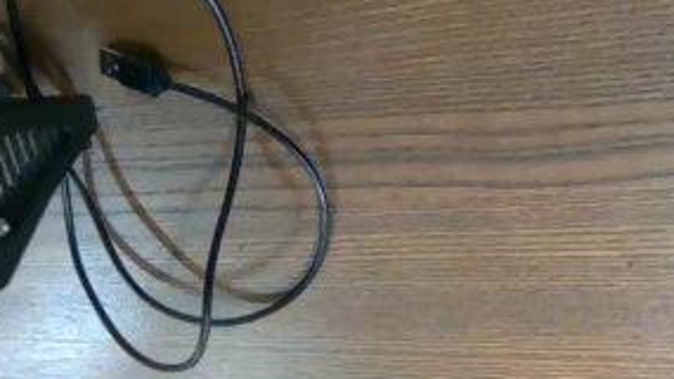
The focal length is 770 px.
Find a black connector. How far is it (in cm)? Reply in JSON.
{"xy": [135, 67], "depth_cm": 29.9}
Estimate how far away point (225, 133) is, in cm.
30.4
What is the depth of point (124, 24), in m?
0.301
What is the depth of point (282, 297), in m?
0.326
